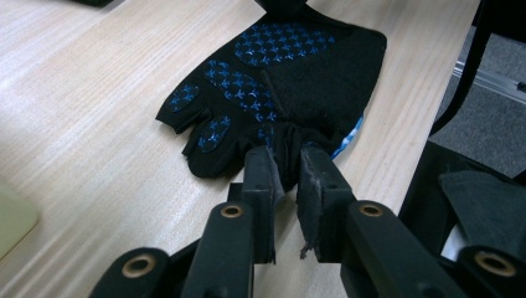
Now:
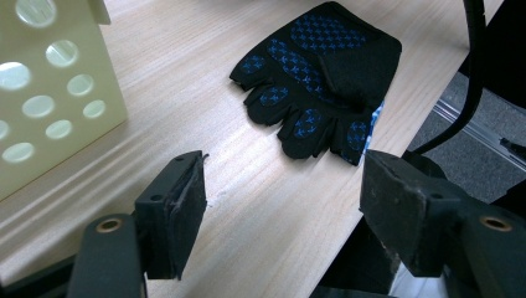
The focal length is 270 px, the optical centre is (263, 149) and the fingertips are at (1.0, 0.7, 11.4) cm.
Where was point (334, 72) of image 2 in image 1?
[284, 91]
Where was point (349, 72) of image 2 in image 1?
[305, 88]
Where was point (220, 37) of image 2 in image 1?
[155, 73]
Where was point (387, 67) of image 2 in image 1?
[363, 72]
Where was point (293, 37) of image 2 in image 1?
[238, 54]
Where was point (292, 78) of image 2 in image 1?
[236, 106]
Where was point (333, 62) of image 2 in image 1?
[282, 78]
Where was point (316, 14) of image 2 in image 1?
[269, 21]
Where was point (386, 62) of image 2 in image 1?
[361, 65]
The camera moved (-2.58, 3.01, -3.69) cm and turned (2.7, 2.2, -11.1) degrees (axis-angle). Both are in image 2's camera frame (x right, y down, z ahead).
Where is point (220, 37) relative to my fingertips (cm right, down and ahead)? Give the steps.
In image 1: (155, 73)
Lens distortion: small
Without the rotation = (155, 73) rotated by (-2.7, -2.2, 11.1) degrees = (160, 65)
Disparity in x = 160 - 220 = -60 px
Pixels from centre = 160 - 263 = -103 px
Depth = (focal length × move right - pixels from centre × move ahead) / disparity = (270 × (-2.58) - (-103) × (-3.69)) / (-60) = (-696.6 - 380.07) / (-60) = -1076.67 / (-60) = 17.9 cm
Right of the camera = (x - centre x) × depth / focal length = (220 - 263) × 17.9 / 270 = -2.9 cm
Down from the camera = (y - centre y) × depth / focal length = (37 - 149) × 17.9 / 270 = -7.4 cm
From the fingertips = (right, down, depth) - fingertips = (-2.9, -7.4, 17.9) - (1.0, 0.7, 11.4) = (-3.9, -8.1, 6.5) cm
Would closing now pinch that exact spot? no
